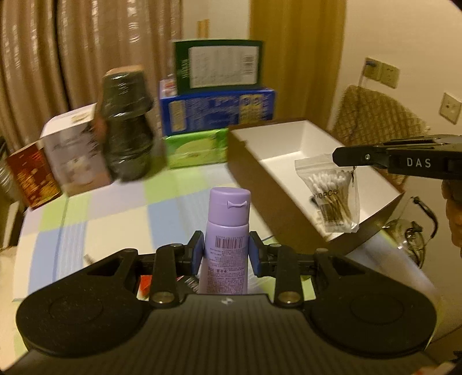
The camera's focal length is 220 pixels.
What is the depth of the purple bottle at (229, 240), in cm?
14.3
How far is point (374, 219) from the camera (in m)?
0.29
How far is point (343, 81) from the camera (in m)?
0.82
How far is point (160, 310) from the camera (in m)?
0.05
